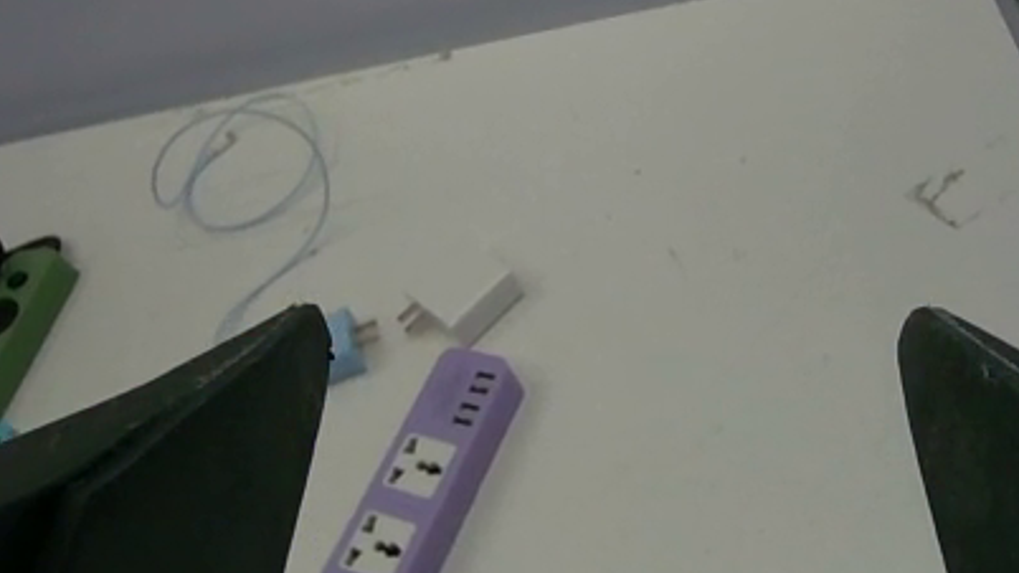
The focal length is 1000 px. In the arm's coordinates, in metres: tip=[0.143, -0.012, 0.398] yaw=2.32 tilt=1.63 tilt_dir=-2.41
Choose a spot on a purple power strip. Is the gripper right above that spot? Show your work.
Purple power strip: at (389, 556)
Where the gripper would land: below the picture
Gap right in the picture ≈ -0.209 m
Gap up in the picture ≈ 0.140 m
Picture right, in the arm's axes = (cos(yaw), sin(yaw)) = (cos(2.32), sin(2.32)) = (-0.681, 0.732)
Picture up, in the arm's axes = (-sin(yaw), cos(yaw)) = (-0.732, -0.681)
Move = gap right * picture right + gap up * picture up = -0.209 * (-0.681, 0.732) + 0.140 * (-0.732, -0.681) = (0.040, -0.248) m
Target = tip + move = (0.143, -0.012) + (0.040, -0.248) = (0.183, -0.260) m
Length of the move = sqrt(0.040^2 + (-0.248)^2) = 0.251 m
Lined up (within 0.02 m)? 0.251 >= 0.02, so no
